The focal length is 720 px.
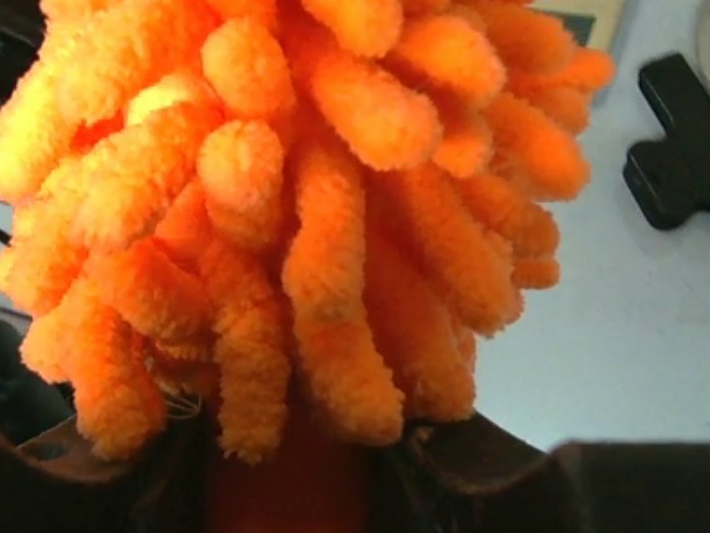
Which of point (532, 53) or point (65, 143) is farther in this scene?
point (532, 53)

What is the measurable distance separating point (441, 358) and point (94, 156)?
4.8 centimetres

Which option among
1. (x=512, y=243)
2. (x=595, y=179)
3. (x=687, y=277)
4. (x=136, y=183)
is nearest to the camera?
(x=136, y=183)

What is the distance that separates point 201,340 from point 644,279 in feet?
0.871

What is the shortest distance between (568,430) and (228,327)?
0.861 ft

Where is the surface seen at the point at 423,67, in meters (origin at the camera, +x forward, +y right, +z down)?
(0.085, 0.008, -0.024)

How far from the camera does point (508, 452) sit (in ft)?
0.261

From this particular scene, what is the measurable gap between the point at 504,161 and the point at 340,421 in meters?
0.043

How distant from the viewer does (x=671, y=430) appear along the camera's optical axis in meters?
0.298

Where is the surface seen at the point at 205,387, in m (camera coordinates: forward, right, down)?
(0.096, -0.020, 0.016)

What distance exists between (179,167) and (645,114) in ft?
0.947

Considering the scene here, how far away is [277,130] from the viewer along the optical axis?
81mm

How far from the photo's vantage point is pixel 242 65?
7.5 cm

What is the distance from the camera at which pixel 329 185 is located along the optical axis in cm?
8.3

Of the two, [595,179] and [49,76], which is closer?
[49,76]

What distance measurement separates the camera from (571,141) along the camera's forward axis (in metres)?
0.103

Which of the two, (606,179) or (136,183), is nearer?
(136,183)

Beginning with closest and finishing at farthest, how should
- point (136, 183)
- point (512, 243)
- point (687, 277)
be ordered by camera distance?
point (136, 183), point (512, 243), point (687, 277)

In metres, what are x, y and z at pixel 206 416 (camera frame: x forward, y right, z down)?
(0.091, -0.019, 0.019)

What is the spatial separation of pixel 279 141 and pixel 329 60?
11 mm

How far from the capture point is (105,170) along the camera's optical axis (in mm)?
74

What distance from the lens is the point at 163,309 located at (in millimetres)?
80

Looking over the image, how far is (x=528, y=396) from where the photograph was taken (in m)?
0.324
